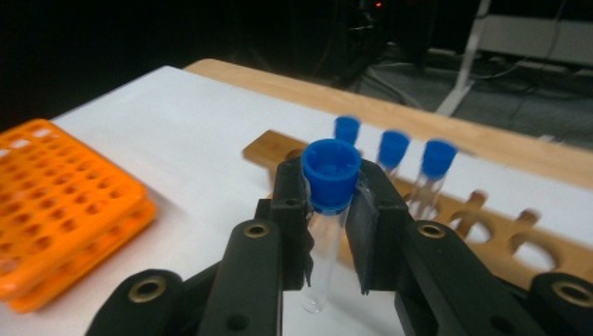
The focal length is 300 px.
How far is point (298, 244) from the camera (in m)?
0.071
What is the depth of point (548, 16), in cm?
141.3
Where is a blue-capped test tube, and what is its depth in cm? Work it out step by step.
Position in the image: (439, 150)
Endpoints: (419, 176), (443, 184)
Size in the image = √((443 - 419)² + (184 - 176)²) = 25 px
Physical size ≈ 1.4 cm
Distance from the camera = focal length · physical size / size in the image = 300 · 1.4 / 25 = 16.8 cm
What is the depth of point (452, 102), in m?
1.500
